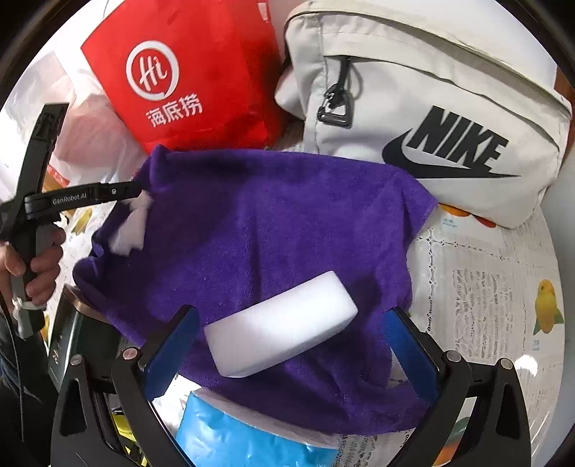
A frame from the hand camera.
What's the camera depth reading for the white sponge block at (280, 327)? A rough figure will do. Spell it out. one hundred six millimetres
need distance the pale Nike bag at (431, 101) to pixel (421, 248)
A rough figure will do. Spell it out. one hundred twenty-six millimetres
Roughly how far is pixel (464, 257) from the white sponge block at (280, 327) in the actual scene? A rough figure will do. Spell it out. one hundred seventy-eight millimetres
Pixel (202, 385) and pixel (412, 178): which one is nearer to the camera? pixel (202, 385)
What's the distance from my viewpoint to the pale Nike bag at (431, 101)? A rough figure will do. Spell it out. one hundred seventeen millimetres
